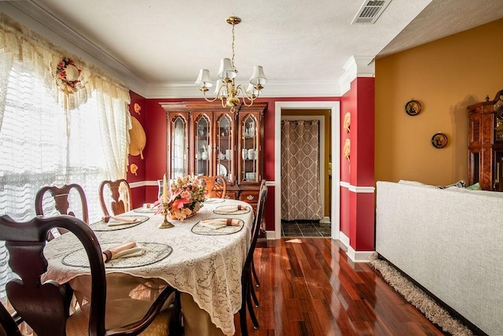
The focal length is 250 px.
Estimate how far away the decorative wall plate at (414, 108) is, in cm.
339.3
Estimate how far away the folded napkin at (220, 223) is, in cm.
164.7
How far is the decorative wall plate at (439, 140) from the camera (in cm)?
336.1
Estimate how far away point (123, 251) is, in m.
1.143
